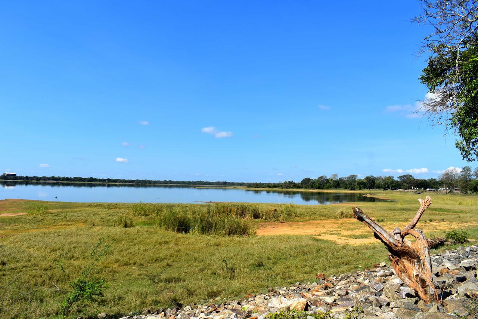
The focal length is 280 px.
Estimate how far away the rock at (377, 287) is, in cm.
558.2
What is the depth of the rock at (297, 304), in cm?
472.7
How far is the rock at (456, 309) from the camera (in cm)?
409.0
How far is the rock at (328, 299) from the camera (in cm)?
525.0
